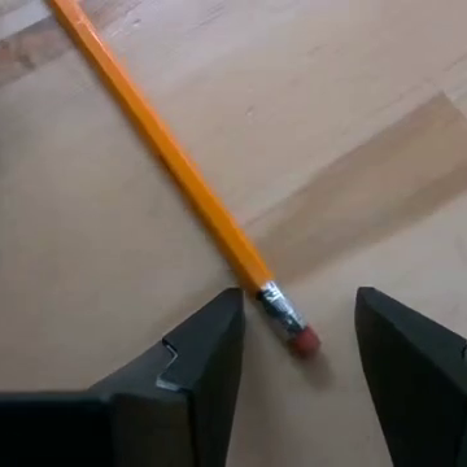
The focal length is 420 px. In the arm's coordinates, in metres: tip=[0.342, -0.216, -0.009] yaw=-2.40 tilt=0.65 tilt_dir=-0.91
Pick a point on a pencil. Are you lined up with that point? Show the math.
Pencil: pixel (256, 278)
Spot straight below the gripper: (306, 310)
Error right in the picture: about -0.013 m
Error up in the picture: about 0.008 m
Picture right, in the arm's axes = (cos(yaw), sin(yaw)) = (cos(-2.40), sin(-2.40)) = (-0.737, -0.675)
Picture up, in the arm's axes = (-sin(yaw), cos(yaw)) = (0.675, -0.737)
Move = error right * picture right + error up * picture up = -0.013 * (-0.737, -0.675) + 0.008 * (0.675, -0.737) = (0.015, 0.003) m
New position = tip + move = (0.342, -0.216) + (0.015, 0.003) = (0.357, -0.213) m
Length of the move = sqrt(0.015^2 + 0.003^2) = 0.015 m
Lined up (within 0.02 m)? 0.015 < 0.02, so yes
